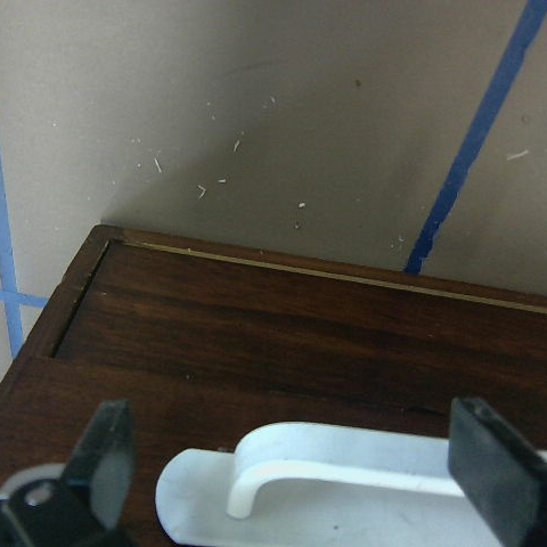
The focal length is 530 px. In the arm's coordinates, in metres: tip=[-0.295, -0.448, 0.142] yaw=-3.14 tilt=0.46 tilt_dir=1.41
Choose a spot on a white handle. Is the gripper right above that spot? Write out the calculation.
White handle: at (357, 462)
Where the gripper would land: (301, 171)
Offset right in the picture ≈ 0.021 m
Offset up in the picture ≈ -0.018 m
Picture right, in the arm's axes = (cos(yaw), sin(yaw)) = (cos(-3.14), sin(-3.14)) = (-1.000, -0.002)
Picture up, in the arm's axes = (-sin(yaw), cos(yaw)) = (0.002, -1.000)
Move = offset right * picture right + offset up * picture up = 0.021 * (-1.000, -0.002) + (-0.018) * (0.002, -1.000) = (-0.021, 0.018) m
Target = tip + move = (-0.295, -0.448) + (-0.021, 0.018) = (-0.316, -0.430) m
Length of the move = sqrt((-0.021)^2 + 0.018^2) = 0.028 m
Lined up (within 0.02 m)? 0.028 >= 0.02, so no
